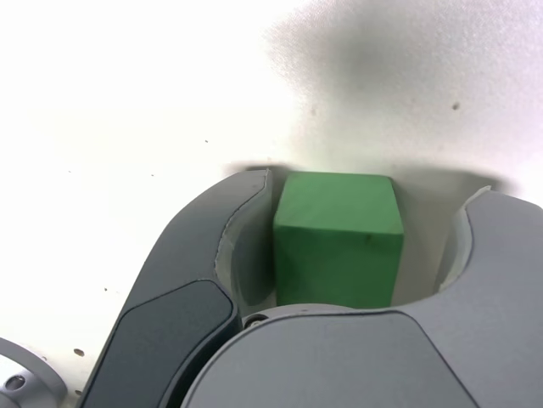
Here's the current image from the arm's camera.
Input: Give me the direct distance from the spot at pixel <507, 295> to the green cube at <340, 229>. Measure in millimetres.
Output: Roughly 49 millimetres.
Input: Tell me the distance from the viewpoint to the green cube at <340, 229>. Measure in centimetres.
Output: Roughly 10.3 centimetres.
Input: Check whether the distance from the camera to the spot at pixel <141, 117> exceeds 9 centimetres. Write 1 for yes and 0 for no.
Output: 1
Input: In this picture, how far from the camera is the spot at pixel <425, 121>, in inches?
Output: Around 4.6 inches.
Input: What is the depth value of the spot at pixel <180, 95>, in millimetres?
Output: Looks like 130 millimetres.
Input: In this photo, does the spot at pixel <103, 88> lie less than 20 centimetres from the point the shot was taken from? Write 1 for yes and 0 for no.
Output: 1
